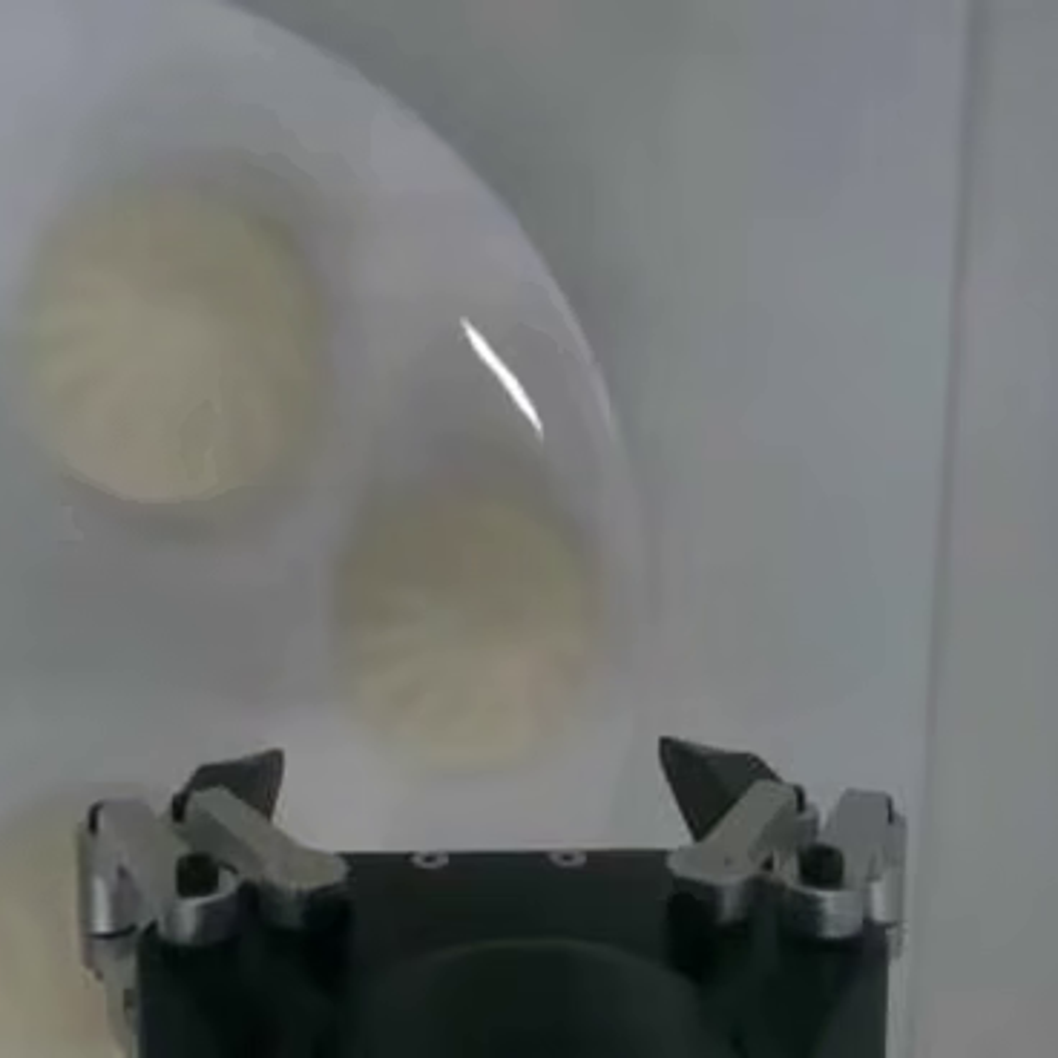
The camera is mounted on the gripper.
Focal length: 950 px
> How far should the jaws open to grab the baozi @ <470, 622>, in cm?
~8.3 cm
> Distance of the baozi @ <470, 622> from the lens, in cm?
~29.1 cm
